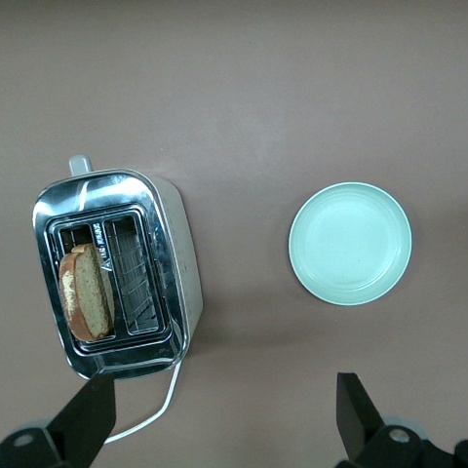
Need to move the gripper away from the toaster — which way sideways should it go? right
gripper close to the slice: should it move right or left to back off? right
As seen in this image, should the gripper go up or down to move away from the toaster? down
